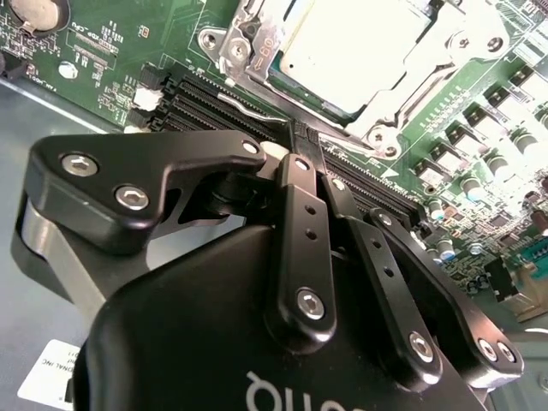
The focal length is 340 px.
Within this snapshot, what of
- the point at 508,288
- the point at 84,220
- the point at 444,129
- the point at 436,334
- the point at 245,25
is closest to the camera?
the point at 84,220

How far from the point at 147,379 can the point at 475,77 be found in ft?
0.502

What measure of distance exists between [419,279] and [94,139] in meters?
0.103

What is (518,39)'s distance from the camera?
0.125 metres

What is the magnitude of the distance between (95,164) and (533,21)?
0.152m

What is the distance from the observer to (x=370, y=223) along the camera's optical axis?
12.4 cm

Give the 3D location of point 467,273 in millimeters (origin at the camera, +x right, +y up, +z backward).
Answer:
(122, -43, -211)

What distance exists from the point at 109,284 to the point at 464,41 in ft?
0.459

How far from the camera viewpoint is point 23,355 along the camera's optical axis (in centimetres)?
9.8

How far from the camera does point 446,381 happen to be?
7.8 cm

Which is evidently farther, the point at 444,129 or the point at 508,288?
the point at 508,288

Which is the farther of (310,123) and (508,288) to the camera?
(508,288)

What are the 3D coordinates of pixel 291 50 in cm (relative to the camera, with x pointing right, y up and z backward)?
(0.7, 5.9, -13.0)

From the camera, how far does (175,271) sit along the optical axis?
6.9cm

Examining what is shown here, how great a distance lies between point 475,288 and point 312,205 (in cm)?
16.7

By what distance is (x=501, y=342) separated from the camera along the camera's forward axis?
0.096 m

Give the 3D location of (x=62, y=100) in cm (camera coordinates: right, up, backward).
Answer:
(-10.3, 5.1, -16.5)

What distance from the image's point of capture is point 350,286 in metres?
0.091

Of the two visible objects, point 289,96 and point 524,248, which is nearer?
point 289,96

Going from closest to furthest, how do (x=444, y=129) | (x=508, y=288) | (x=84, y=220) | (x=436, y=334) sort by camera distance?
(x=84, y=220) < (x=436, y=334) < (x=444, y=129) < (x=508, y=288)

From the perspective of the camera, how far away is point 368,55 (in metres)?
0.128

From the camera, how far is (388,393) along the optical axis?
0.221 ft

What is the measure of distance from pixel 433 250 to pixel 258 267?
0.505 ft
